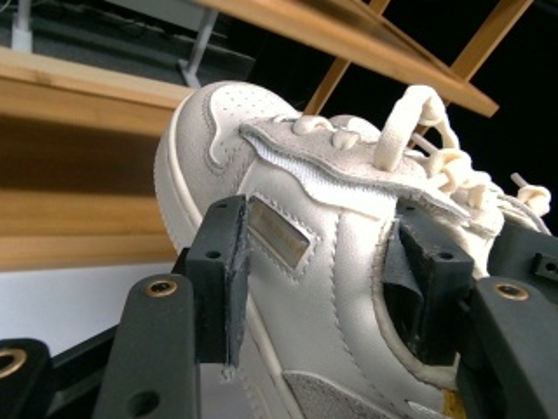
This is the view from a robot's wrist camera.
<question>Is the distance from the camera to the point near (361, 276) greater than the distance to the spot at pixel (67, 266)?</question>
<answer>no</answer>
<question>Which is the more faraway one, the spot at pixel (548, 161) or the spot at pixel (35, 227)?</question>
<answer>the spot at pixel (548, 161)</answer>
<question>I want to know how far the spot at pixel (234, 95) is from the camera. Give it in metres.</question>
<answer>0.152 metres</answer>
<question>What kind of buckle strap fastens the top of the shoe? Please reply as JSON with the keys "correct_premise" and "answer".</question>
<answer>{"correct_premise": false, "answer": "The shoe has no buckle strap there; it has laces."}</answer>
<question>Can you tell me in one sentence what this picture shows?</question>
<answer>A robot gripper's dark fingers are around a pale sneaker, with wooden shelving behind it.</answer>
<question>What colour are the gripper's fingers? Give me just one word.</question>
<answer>Black</answer>
